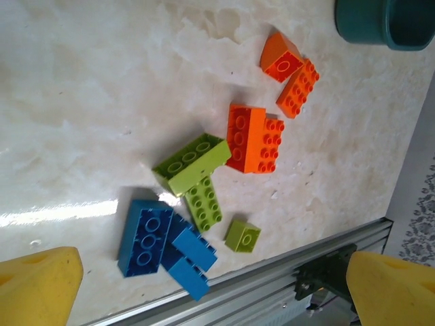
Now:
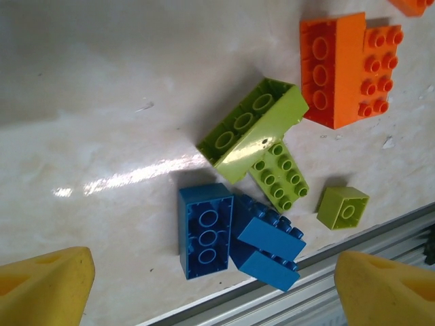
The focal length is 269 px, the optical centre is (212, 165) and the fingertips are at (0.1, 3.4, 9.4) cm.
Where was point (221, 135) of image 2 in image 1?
[172, 163]
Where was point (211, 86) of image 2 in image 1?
[171, 130]
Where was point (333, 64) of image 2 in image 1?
[247, 133]
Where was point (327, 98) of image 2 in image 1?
[241, 153]
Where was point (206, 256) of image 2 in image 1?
[143, 258]
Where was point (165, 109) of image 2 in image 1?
[137, 137]
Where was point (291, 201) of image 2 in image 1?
[209, 224]
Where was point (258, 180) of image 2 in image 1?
[190, 203]
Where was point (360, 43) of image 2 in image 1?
[262, 125]
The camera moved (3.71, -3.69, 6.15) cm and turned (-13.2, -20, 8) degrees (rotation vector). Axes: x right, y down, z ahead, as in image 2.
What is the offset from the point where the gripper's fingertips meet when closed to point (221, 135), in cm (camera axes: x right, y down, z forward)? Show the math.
Match in image 1: (172, 163)
Lens distortion: small
Corrected for the turn = (172, 163) rotated by (13.2, 20, -8) degrees = (263, 98)
Shift in x = 263 - 221 = 42 px
Pixels from centre = 263 - 212 = 51 px
Depth = (focal length * move right - pixels from centre * move ahead) / shift = (269 * 3.71 - 51 * 6.15) / 42 = (997.99 - 313.65) / 42 = 684.34 / 42 = 16.3 cm
Right of the camera = (x - centre x) * depth / focal length = (221 - 212) * 16.3 / 269 = 0.5 cm
Down from the camera = (y - centre y) * depth / focal length = (135 - 165) * 16.3 / 269 = -1.8 cm
Offset = (right, down, depth) - fingertips = (0.5, -1.8, 16.3) - (0.1, 3.4, 9.4) = (0.4, -5.2, 6.9) cm
Between the fingers? no
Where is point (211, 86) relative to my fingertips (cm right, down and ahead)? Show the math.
Match in image 1: (171, 130)
Lens distortion: small
Corrected for the turn = (171, 130) rotated by (13.2, 20, -8) degrees = (257, 63)
Shift in x = 257 - 211 = 46 px
Pixels from centre = 257 - 212 = 45 px
Depth = (focal length * move right - pixels from centre * move ahead) / shift = (269 * 3.71 - 45 * 6.15) / 46 = (997.99 - 276.75) / 46 = 721.24 / 46 = 15.7 cm
Right of the camera = (x - centre x) * depth / focal length = (211 - 212) * 15.7 / 269 = -0.1 cm
Down from the camera = (y - centre y) * depth / focal length = (86 - 165) * 15.7 / 269 = -4.6 cm
Offset = (right, down, depth) - fingertips = (-0.1, -4.6, 15.7) - (0.1, 3.4, 9.4) = (-0.2, -8.0, 6.3) cm
Between the fingers? no
